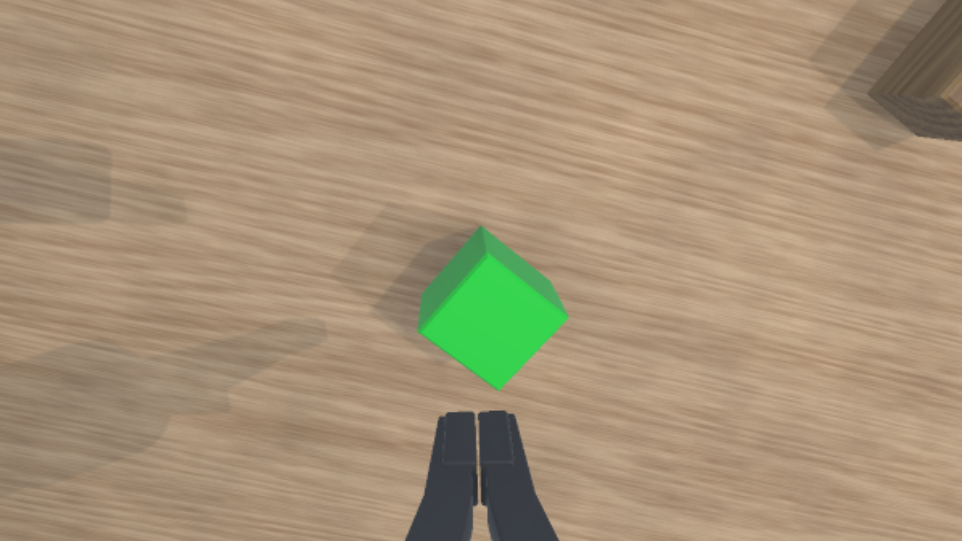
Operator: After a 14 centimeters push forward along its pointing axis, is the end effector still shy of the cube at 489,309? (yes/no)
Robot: No
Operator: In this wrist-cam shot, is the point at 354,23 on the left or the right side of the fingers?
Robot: Left
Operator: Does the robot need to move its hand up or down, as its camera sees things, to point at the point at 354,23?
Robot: Up
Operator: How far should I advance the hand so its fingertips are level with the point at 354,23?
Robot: 13.0 centimeters
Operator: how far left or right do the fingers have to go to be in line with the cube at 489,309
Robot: Right 0.7 centimeters
